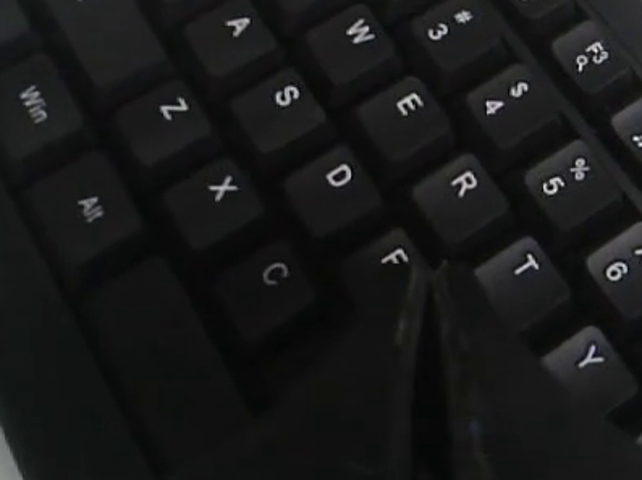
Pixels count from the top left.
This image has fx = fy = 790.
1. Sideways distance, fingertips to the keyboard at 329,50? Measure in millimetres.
Left: 18 millimetres
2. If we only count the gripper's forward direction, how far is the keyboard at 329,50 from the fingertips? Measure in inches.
Around 2.0 inches
